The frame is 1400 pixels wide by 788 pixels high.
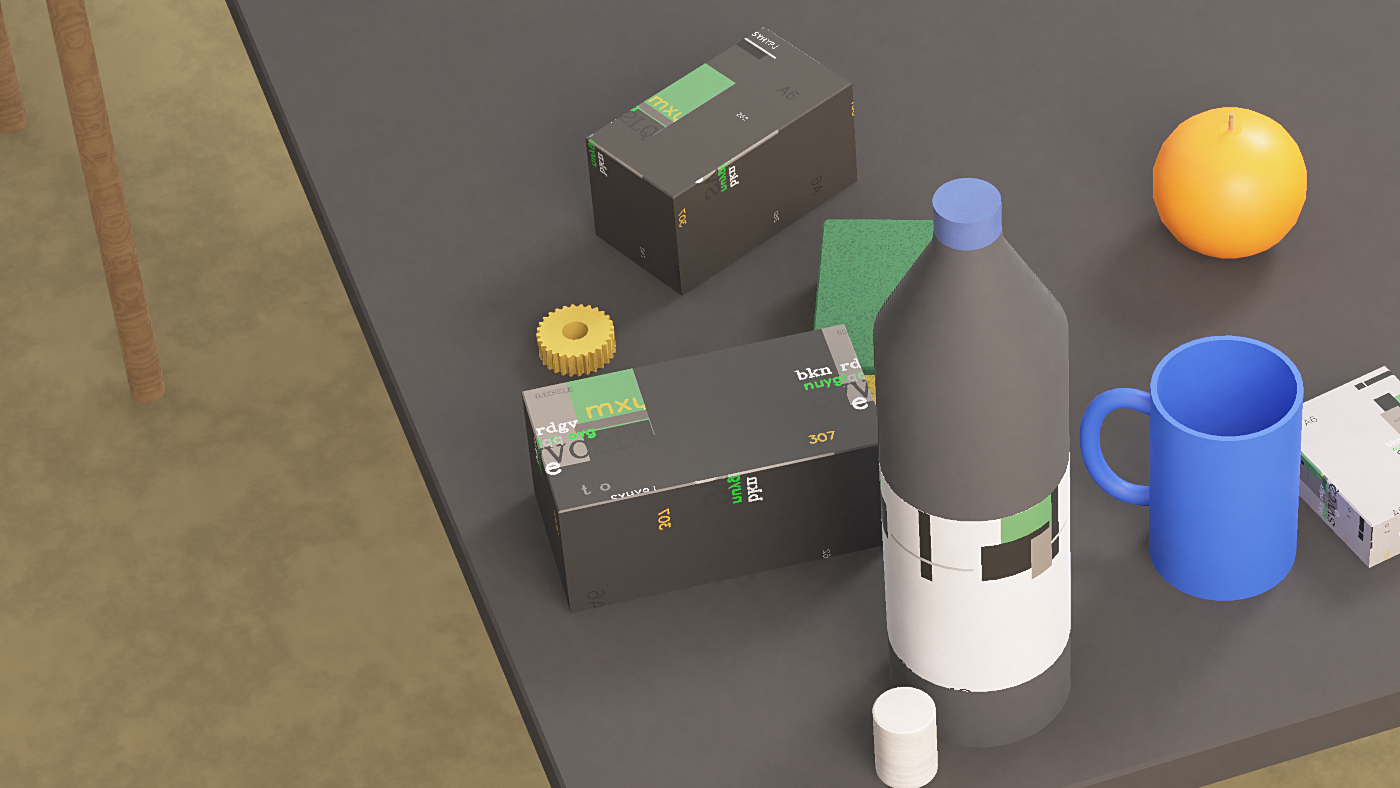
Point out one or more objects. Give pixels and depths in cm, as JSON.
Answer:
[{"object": "box", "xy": [722, 160], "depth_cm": 227.9}, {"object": "mug", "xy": [1214, 465], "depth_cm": 206.1}]

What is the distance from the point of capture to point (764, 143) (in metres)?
2.29

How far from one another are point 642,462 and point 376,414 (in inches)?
53.96

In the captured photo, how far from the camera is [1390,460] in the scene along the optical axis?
2144mm

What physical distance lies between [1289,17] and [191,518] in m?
1.24

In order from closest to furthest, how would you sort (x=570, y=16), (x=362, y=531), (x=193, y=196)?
(x=570, y=16), (x=362, y=531), (x=193, y=196)

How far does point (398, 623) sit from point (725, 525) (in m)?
1.20

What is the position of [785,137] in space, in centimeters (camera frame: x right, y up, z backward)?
(4.6, 13.7, -230.2)

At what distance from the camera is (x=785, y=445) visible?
2119mm

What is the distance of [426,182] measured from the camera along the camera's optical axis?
2.39 m

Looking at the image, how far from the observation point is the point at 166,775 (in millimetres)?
3202

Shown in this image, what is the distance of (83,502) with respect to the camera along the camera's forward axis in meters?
3.42

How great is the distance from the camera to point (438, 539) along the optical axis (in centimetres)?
336.1

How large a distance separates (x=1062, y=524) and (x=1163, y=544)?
0.463 feet

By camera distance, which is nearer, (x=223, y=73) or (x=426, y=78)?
(x=426, y=78)

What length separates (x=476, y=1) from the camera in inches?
98.57

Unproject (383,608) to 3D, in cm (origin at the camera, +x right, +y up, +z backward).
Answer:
(-24.3, -16.5, -331.2)

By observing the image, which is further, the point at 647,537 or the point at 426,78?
the point at 426,78
